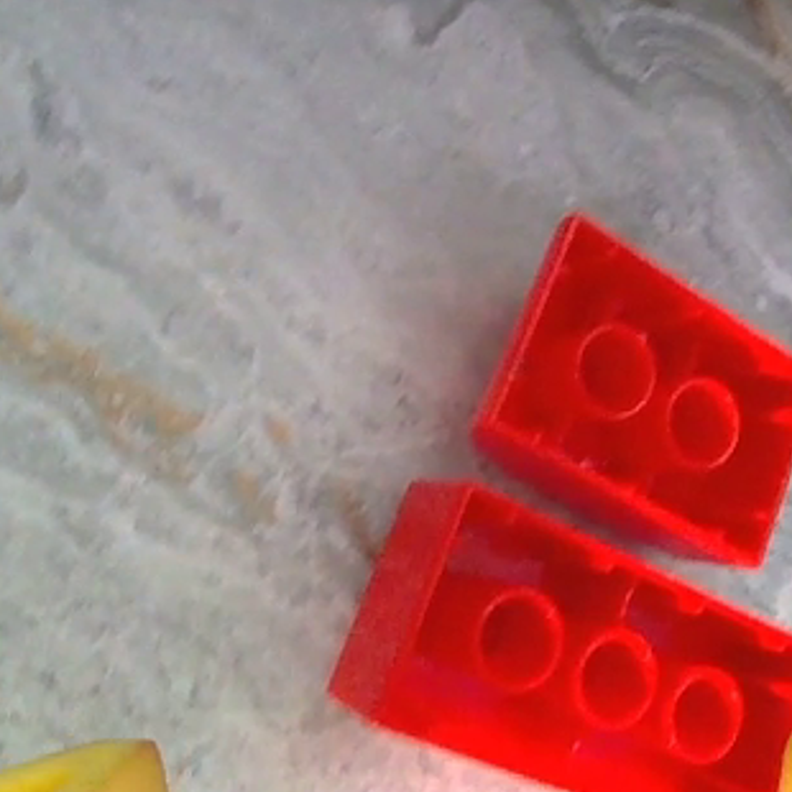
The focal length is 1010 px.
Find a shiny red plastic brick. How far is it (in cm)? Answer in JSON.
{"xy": [512, 642], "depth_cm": 13.3}
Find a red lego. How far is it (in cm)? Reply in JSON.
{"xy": [637, 404], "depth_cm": 13.7}
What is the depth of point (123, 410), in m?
0.130
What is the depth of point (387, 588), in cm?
13.1
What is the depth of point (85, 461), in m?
0.127
